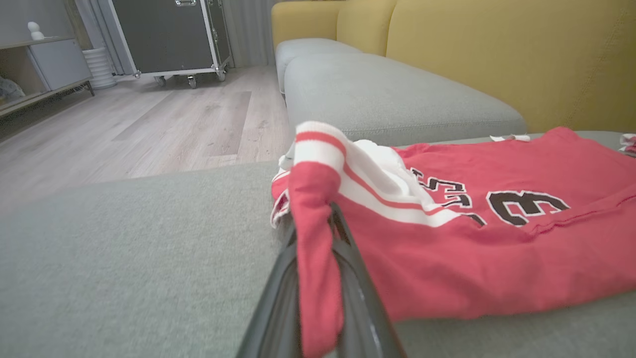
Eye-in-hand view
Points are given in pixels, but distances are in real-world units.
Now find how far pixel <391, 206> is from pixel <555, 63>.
74.4 cm

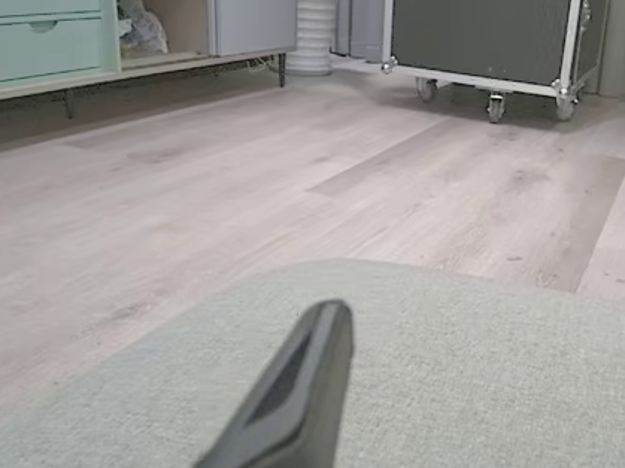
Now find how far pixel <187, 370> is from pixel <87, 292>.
96.4 cm

